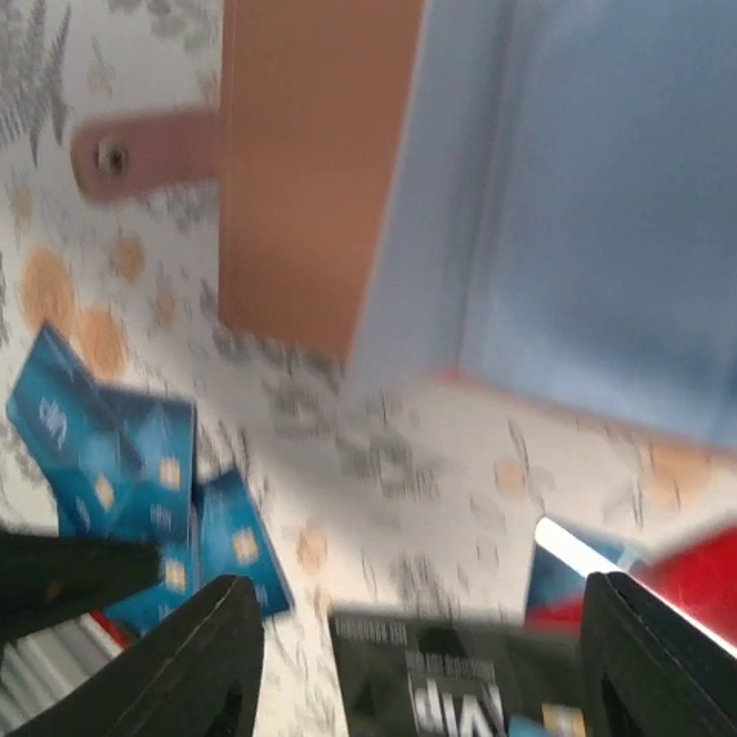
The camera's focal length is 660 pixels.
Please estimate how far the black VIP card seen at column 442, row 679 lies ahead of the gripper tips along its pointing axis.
0.061 m from the fingertips.
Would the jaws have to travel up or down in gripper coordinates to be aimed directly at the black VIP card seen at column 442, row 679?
It's down.
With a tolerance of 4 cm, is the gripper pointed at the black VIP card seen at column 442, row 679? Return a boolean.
false
